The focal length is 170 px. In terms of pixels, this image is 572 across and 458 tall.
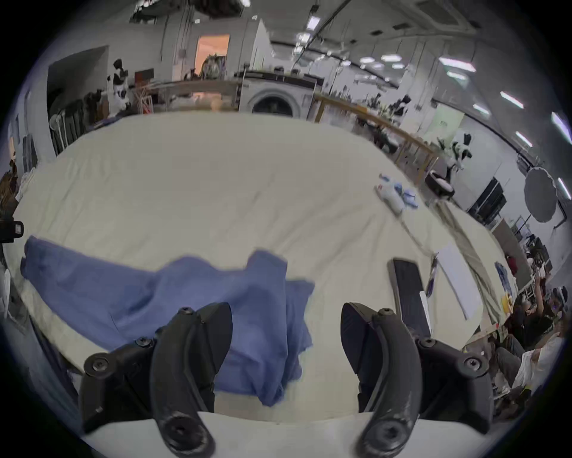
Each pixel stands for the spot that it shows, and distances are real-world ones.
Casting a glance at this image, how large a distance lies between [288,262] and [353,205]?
231 mm

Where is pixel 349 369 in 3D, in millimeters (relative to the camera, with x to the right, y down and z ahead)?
(82, 183, 160)

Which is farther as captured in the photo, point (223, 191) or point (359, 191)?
point (359, 191)

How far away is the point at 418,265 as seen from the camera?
0.295 m

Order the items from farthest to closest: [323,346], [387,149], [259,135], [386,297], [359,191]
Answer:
1. [387,149]
2. [259,135]
3. [359,191]
4. [386,297]
5. [323,346]

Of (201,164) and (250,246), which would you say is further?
(201,164)

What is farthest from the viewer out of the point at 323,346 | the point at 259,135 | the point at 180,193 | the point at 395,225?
the point at 259,135

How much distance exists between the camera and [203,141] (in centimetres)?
45.8

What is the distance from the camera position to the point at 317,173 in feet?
1.467

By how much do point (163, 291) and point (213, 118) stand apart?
812 mm

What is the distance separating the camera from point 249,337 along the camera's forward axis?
0.162 metres

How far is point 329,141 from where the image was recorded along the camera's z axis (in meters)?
0.682

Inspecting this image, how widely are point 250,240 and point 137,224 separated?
0.711 ft

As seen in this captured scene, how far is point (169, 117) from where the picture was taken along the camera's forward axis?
631 mm

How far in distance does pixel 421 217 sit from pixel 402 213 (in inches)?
4.72

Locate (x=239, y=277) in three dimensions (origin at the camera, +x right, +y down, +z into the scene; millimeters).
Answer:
(-60, 62, 209)

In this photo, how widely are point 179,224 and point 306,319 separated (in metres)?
0.249

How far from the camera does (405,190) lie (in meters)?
0.515

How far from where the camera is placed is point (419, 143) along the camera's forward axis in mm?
1328

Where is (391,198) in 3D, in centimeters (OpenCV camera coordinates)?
(30.4, -8.8, 42.4)

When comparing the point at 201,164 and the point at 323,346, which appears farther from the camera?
the point at 201,164

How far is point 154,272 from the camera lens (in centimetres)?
18.5

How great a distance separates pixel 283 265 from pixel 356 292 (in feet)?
0.400
